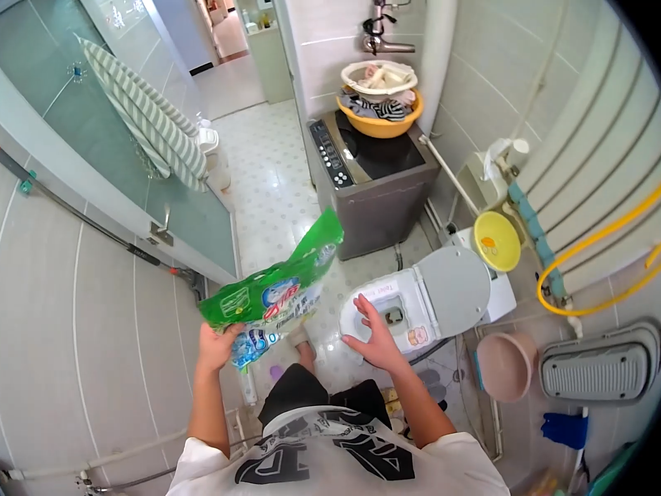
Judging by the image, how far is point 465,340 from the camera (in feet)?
4.686

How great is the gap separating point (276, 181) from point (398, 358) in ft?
5.802

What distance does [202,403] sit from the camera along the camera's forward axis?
36.6 cm

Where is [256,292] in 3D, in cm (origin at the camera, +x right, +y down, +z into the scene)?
(-10.9, 6.6, 36.6)

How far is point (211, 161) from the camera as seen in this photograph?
1681 mm

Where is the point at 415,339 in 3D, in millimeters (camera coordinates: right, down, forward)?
(406, 426, 1103)

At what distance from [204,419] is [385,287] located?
3.204ft

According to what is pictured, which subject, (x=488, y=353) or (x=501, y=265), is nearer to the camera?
(x=501, y=265)

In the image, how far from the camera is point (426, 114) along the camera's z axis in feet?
3.151

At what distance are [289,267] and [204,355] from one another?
23.0 centimetres

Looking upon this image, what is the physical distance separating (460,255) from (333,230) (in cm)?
70.5

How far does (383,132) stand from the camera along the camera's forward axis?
0.883m

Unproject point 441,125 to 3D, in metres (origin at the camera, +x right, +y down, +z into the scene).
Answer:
(0.587, -0.616, 1.112)

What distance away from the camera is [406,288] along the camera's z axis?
1.190 metres

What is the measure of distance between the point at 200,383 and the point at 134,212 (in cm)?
60.9

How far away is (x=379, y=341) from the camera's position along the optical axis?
0.467 meters

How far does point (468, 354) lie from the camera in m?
1.414

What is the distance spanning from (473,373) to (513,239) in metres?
1.009

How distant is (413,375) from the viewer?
421 millimetres
